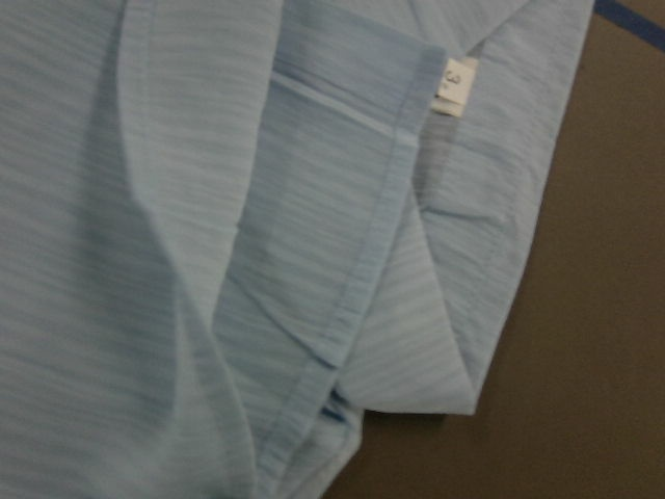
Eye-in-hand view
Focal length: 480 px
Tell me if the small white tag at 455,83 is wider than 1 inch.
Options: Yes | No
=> No
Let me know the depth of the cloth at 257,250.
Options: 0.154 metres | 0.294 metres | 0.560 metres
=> 0.154 metres
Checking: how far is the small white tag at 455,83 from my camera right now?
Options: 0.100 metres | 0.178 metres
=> 0.178 metres
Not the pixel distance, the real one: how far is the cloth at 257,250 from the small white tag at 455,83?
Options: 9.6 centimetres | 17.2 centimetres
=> 9.6 centimetres
